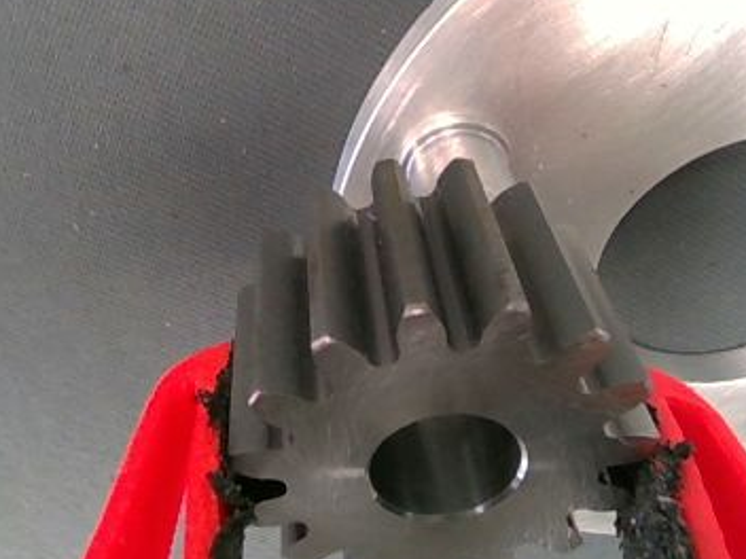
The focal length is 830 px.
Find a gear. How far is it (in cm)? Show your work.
Location: (441, 380)
Edges: (240, 472), (600, 293)
Apparent size = √((600 - 240)² + (472 - 293)²) = 402 px
Physical size ≈ 3.7 cm
Depth = focal length · physical size / apparent size = 830 · 3.7 / 402 = 7.6 cm
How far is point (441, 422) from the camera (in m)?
0.085
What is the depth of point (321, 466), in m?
0.077
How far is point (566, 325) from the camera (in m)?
0.071
